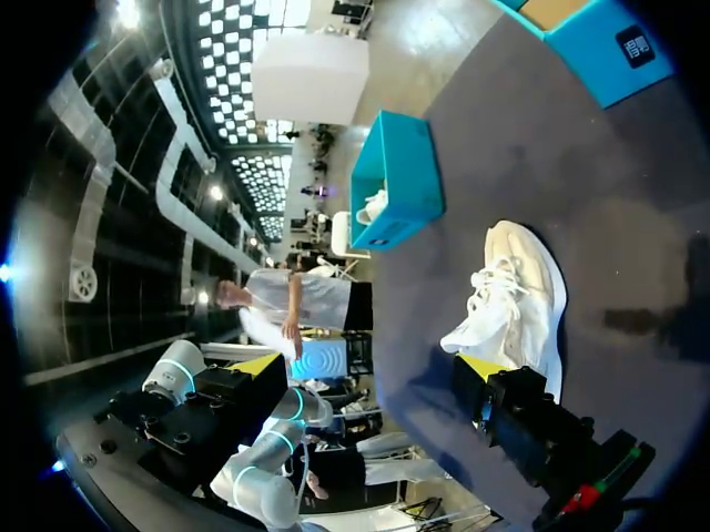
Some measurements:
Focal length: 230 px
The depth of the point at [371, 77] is 3714 mm.
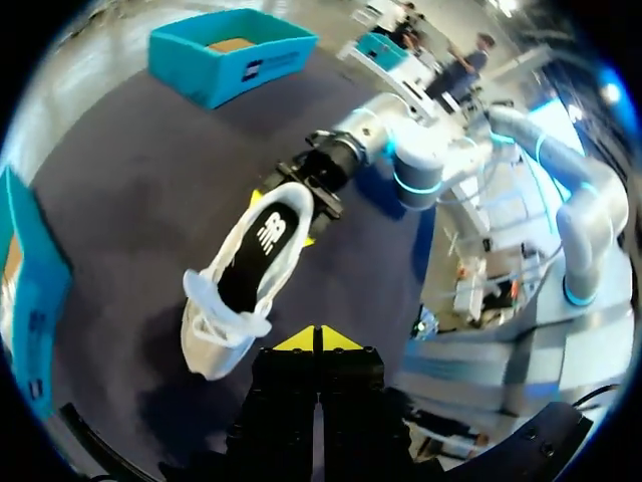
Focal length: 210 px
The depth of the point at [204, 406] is 221 mm.
